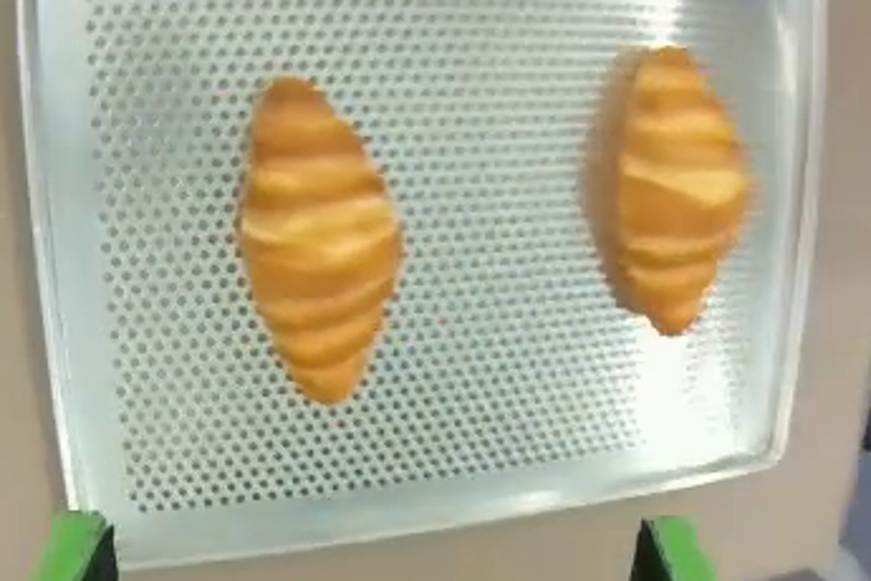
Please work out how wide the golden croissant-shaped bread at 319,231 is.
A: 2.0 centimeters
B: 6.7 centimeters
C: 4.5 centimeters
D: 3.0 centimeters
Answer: B
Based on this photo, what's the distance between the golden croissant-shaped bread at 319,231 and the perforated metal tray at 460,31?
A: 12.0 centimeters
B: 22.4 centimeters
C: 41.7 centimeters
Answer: A
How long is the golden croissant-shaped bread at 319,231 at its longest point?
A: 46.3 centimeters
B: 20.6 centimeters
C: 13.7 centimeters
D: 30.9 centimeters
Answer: C
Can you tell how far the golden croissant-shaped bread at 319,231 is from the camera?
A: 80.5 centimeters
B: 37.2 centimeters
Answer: B
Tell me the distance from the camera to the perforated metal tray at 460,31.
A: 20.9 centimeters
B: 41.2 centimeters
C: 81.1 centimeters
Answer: B
